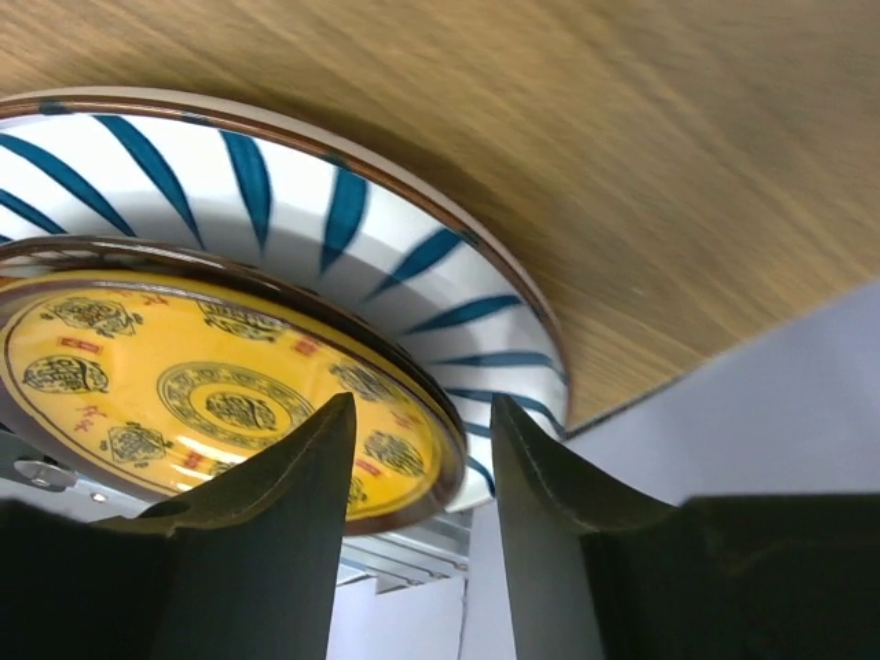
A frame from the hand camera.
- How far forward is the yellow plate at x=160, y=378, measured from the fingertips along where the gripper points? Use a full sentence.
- Only counting the approach direction, the yellow plate at x=160, y=378 is forward of the fingertip plane by 18 mm.
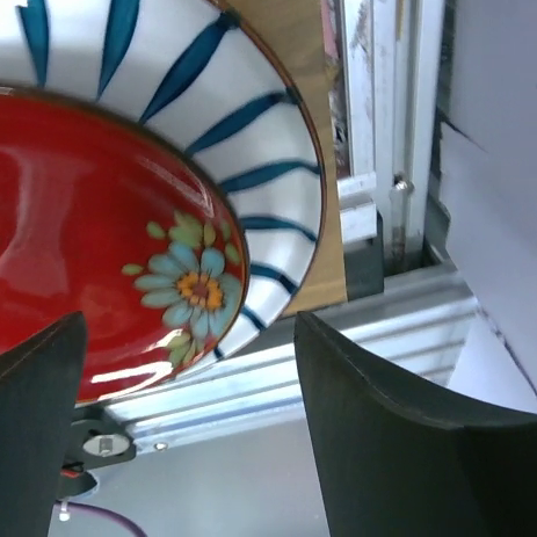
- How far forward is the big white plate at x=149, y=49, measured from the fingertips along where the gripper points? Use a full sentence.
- Only counting the approach direction, the big white plate at x=149, y=49 is forward of the fingertip plane by 44 mm.
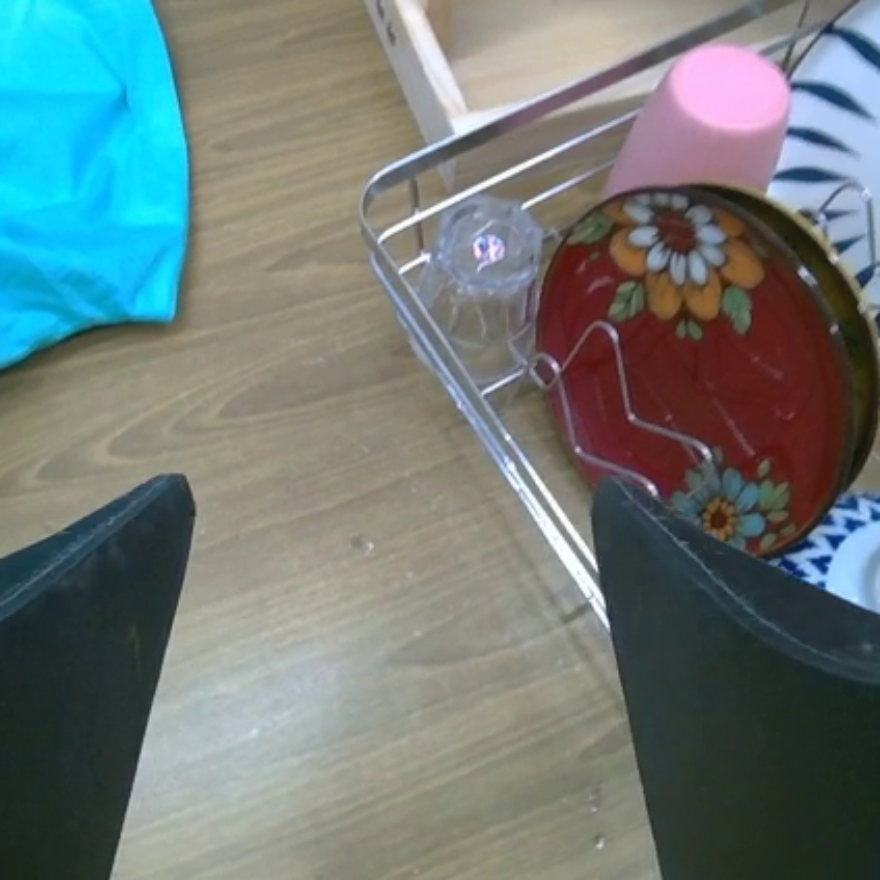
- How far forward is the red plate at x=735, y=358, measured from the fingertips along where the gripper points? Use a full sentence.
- Only counting the approach direction, the red plate at x=735, y=358 is forward of the fingertip plane by 132 mm.
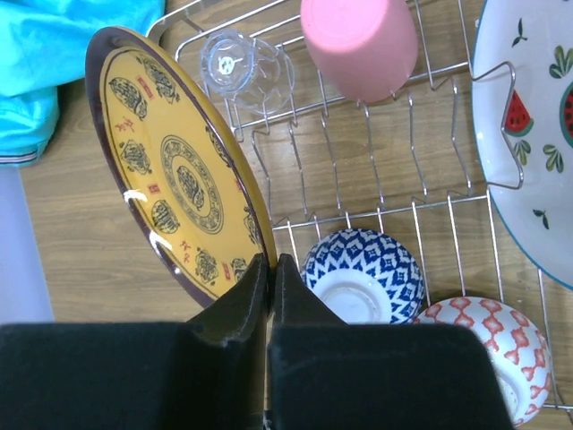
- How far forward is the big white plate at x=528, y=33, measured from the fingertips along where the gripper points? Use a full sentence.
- Only counting the approach direction, the big white plate at x=528, y=33 is forward of the fingertip plane by 148 mm.
